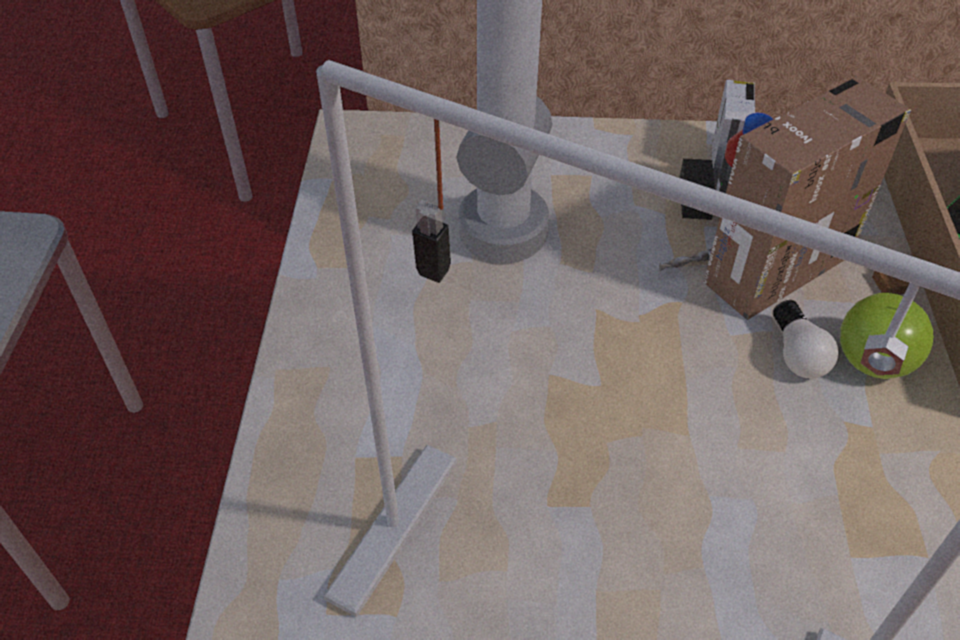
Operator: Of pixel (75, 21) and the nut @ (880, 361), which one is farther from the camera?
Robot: Pixel (75, 21).
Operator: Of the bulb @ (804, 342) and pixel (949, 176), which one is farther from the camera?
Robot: Pixel (949, 176).
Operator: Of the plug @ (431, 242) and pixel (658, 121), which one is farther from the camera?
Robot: Pixel (658, 121).
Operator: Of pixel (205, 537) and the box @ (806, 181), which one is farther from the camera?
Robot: Pixel (205, 537).
